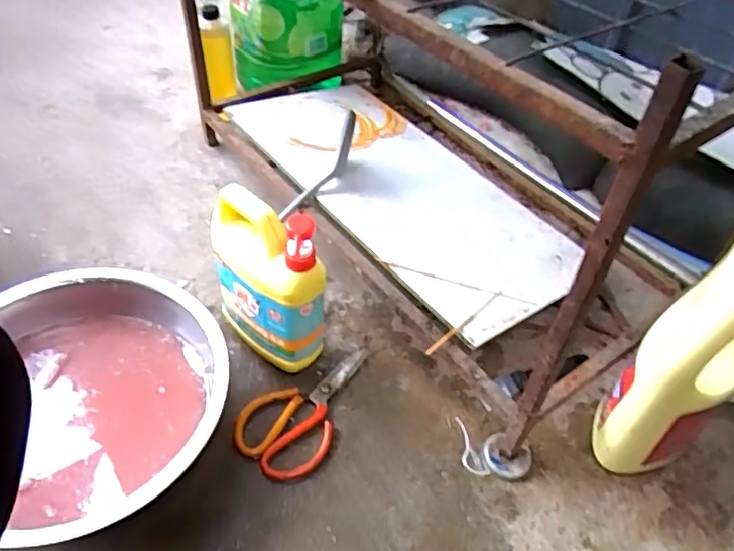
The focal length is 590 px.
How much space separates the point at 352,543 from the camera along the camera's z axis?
0.618 metres

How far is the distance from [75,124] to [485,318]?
32.64 inches

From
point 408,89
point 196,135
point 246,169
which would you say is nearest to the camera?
point 246,169

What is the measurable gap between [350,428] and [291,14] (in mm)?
760

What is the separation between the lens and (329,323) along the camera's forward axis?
2.691 ft

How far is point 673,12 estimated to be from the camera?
55.7cm

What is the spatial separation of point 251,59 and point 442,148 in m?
0.407

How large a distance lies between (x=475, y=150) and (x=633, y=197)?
2.312 ft

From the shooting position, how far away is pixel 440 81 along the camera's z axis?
4.061 feet

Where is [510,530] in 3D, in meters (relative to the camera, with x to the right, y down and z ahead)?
(0.156, 0.276, 0.639)

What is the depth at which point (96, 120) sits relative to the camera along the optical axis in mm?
1104

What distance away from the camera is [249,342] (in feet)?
2.482

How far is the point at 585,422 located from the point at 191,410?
0.478 metres

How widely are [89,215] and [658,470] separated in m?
0.865

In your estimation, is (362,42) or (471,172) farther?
(362,42)

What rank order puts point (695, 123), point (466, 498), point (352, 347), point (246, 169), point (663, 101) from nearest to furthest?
point (663, 101) < point (695, 123) < point (466, 498) < point (352, 347) < point (246, 169)

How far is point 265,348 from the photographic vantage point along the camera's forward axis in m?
0.734

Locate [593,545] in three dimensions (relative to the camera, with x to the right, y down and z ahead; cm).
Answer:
(24.4, 29.1, 63.5)

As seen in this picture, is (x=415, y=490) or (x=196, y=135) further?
(x=196, y=135)

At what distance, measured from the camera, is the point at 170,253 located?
87.0 centimetres

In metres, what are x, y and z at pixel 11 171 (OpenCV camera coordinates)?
(-0.608, -0.179, 1.007)

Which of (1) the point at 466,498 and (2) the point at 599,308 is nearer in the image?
(1) the point at 466,498

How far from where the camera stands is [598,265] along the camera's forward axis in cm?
45.3
